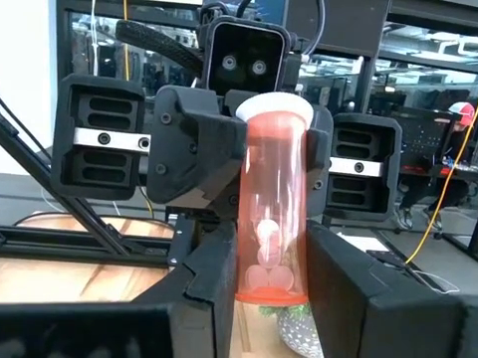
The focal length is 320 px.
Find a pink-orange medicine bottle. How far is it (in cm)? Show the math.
Position in the image: (277, 113)
Edge pixels: (274, 92), (274, 305)
Size in pixels = 305 - 92 = 213 px
Real size ~ 6.7 cm
Depth = focal length * real size / size in pixels = 320 * 6.7 / 213 = 10.1 cm
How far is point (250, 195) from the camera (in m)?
0.102
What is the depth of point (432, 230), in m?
3.087
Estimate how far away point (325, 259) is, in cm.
7.9
